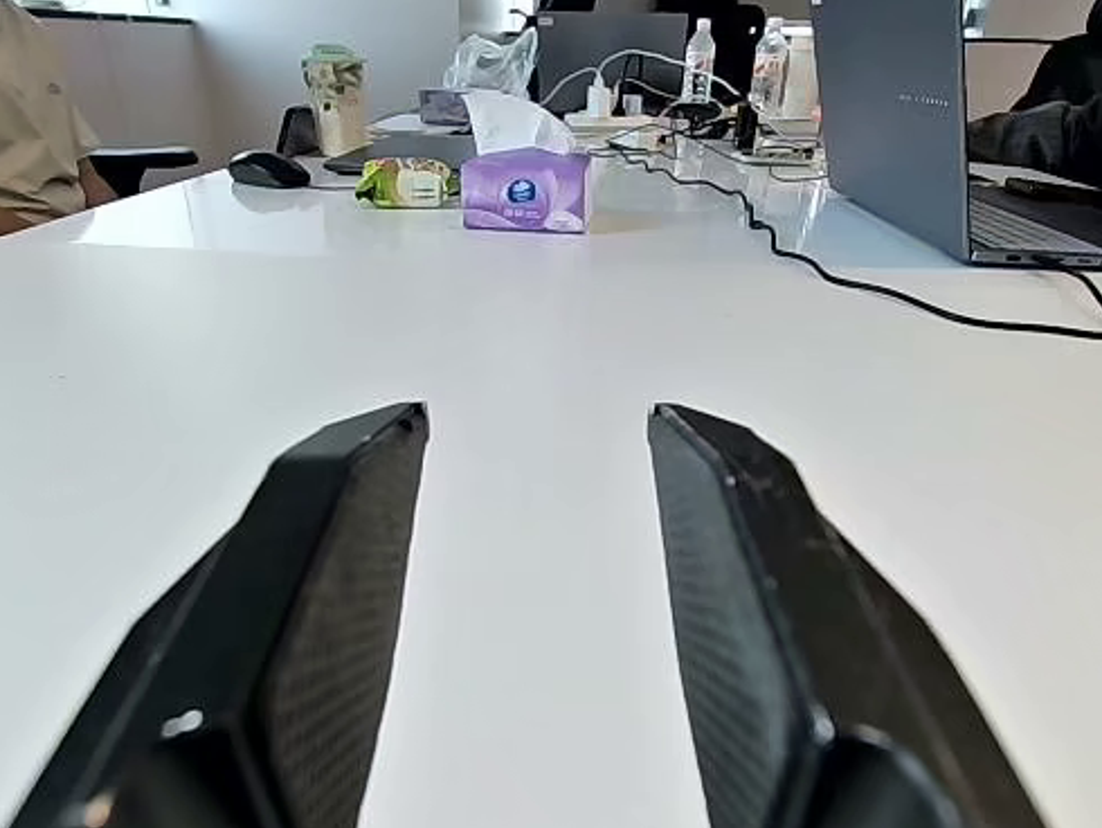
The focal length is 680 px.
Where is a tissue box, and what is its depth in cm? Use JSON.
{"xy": [520, 187], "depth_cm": 67.0}
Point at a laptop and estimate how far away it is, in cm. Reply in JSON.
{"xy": [965, 221], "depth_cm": 58.3}
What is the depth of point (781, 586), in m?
0.06
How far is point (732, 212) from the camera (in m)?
0.78
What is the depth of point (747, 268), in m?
0.58
